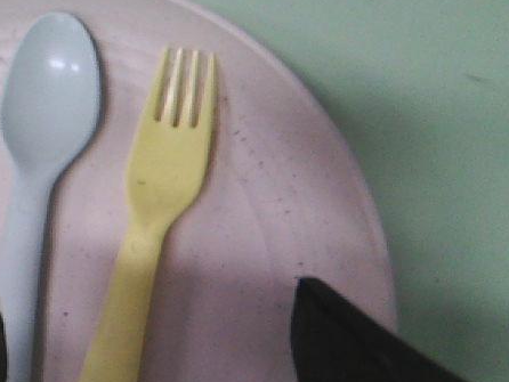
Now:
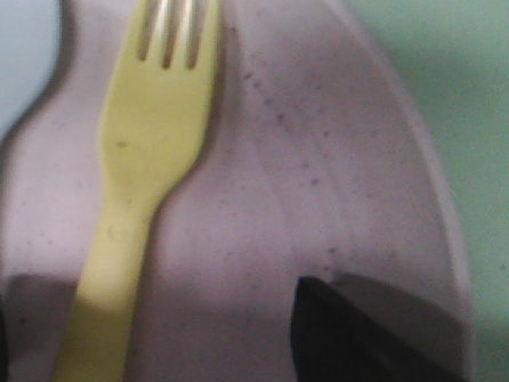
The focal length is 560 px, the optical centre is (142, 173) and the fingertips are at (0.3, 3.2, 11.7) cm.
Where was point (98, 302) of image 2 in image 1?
[122, 300]
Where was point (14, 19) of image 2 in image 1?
[66, 92]
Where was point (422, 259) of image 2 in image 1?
[362, 269]
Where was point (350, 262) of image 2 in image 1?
[314, 272]
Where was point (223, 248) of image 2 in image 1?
[218, 261]
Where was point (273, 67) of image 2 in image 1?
[254, 127]
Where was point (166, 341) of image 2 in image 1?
[173, 331]
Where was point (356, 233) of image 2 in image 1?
[317, 250]
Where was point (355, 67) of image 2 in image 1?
[312, 127]
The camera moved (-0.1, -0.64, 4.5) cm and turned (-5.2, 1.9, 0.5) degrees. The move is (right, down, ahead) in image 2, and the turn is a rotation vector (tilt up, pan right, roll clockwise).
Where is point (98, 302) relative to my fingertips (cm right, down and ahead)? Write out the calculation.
In image 1: (122, 300)
Lens distortion: small
Corrected for the turn = (122, 300) rotated by (5.2, -1.9, -0.5) degrees = (105, 248)
Parallax in y = 248 - 302 = -54 px
Pixels from centre = 248 - 173 = 75 px
Depth = (focal length · move down - pixels from centre · move ahead) / parallax = (560 · (-0.64) - 75 · 4.5) / (-54) = (-358.4 - 337.5) / (-54) = -695.9 / (-54) = 12.9 cm
Right of the camera = (x - centre x) · depth / focal length = (98 - 142) · 12.9 / 560 = -1.0 cm
Down from the camera = (y - centre y) · depth / focal length = (302 - 173) · 12.9 / 560 = 3.0 cm
From the fingertips = (right, down, depth) - fingertips = (-1.0, 3.0, 12.9) - (0.3, 3.2, 11.7) = (-1.3, -0.2, 1.2) cm
Is that point where the fingertips would close? maybe
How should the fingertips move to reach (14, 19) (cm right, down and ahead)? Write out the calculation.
In image 1: (66, 92)
Lens distortion: small
Corrected for the turn = (66, 92) rotated by (5.2, -1.9, -0.5) degrees = (45, 39)
Parallax in x = 45 - 14 = 31 px
Pixels from centre = 45 - 142 = -97 px
Depth = (focal length · move right - pixels from centre · move ahead) / parallax = (560 · (-0.1) - (-97) · 4.5) / 31 = (-56 - (-436.5)) / 31 = 380.5 / 31 = 12.3 cm
Right of the camera = (x - centre x) · depth / focal length = (14 - 142) · 12.3 / 560 = -2.8 cm
Down from the camera = (y - centre y) · depth / focal length = (19 - 173) · 12.3 / 560 = -3.4 cm
From the fingertips = (right, down, depth) - fingertips = (-2.8, -3.4, 12.3) - (0.3, 3.2, 11.7) = (-3.1, -6.6, 0.6) cm
Is that point where the fingertips would close? no
